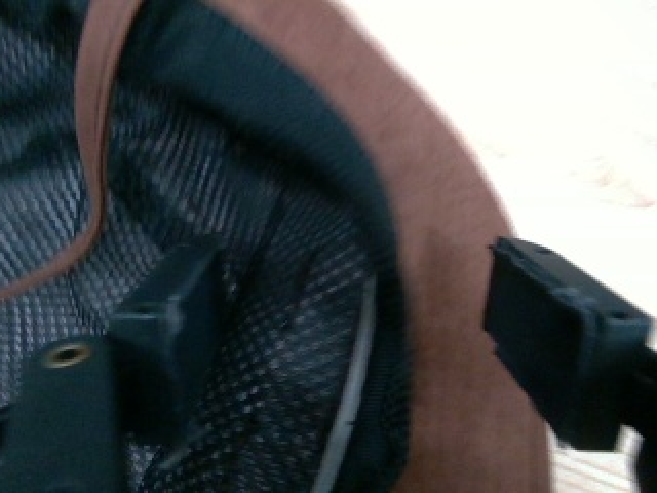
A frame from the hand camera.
Prompt: Depth of the spot at pixel x=477, y=220 from the viewer in millimetres?
Response: 115

Prompt: The spot at pixel x=263, y=378: less than 200 mm from camera? Answer yes or no.
Response: yes

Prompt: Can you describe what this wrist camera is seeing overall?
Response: The camera is looking closely at a fabric item with dark mesh and a wide, curved brown border, lying on a pale surface. A thin brown strap or cord crosses the mesh on the left. Dark gripper parts reach in at the lower left and right, and the view is rather blurry.

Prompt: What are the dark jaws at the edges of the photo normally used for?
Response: They are used for gripping and holding objects.

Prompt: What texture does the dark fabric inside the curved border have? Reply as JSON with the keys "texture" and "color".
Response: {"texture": "mesh", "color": "black"}

Prompt: Could you estimate how far the brown brim at x=450, y=206 is from the camera in millimetres?
Response: 116

